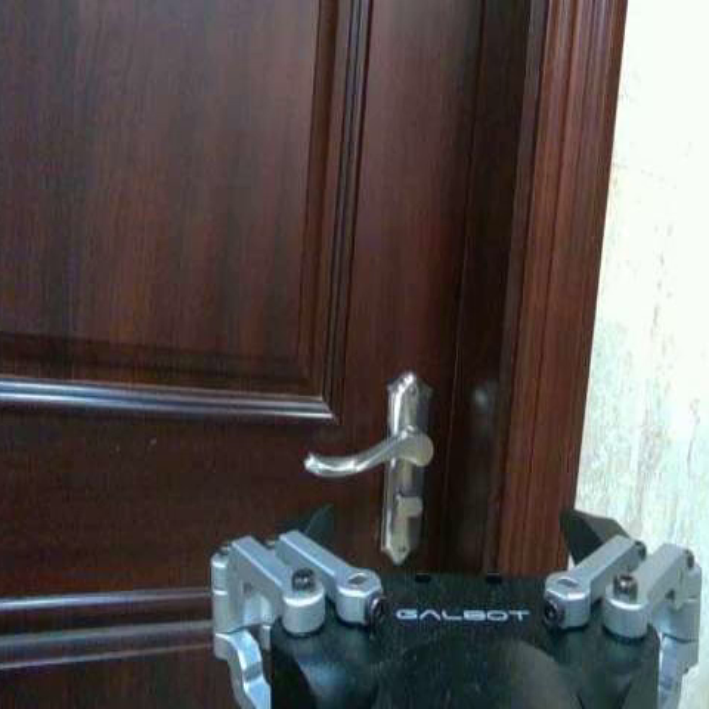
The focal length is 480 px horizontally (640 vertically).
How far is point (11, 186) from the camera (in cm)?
37.0
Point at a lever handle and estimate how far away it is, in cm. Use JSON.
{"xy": [411, 446], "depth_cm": 44.4}
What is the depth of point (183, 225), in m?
0.410
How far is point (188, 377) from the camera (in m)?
0.422
